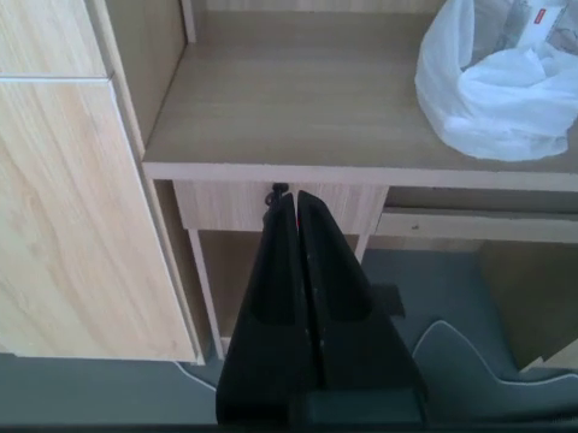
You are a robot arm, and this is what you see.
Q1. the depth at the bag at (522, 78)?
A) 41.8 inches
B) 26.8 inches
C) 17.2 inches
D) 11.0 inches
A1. C

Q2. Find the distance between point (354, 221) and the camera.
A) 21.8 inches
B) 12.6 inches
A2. A

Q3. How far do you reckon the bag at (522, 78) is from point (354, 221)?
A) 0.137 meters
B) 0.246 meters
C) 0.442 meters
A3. B

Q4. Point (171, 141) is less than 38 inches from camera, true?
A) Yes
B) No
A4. A

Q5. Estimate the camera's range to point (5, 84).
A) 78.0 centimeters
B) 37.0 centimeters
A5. B

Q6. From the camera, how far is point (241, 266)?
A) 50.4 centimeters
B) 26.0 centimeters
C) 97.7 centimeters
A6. C

